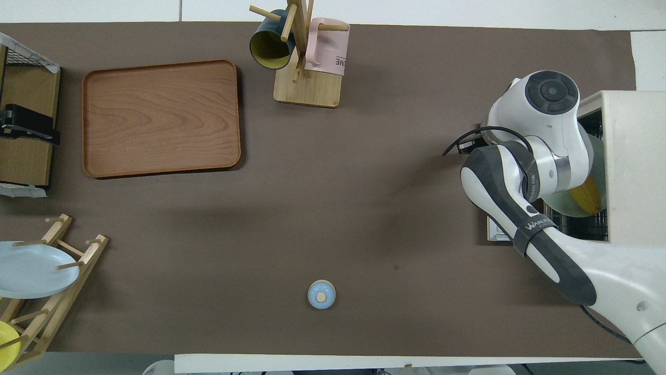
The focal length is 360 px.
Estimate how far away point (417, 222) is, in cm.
84.7
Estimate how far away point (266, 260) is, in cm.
84.0
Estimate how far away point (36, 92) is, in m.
0.85
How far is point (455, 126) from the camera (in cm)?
87.0
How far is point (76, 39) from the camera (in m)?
0.89
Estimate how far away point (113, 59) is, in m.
0.88
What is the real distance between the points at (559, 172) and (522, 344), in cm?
51.2
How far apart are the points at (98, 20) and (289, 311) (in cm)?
85.6
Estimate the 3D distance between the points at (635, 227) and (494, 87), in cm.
42.2
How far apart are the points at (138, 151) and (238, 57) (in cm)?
33.2
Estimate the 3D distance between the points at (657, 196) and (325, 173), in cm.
64.6
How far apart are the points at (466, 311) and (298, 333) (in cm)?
39.5
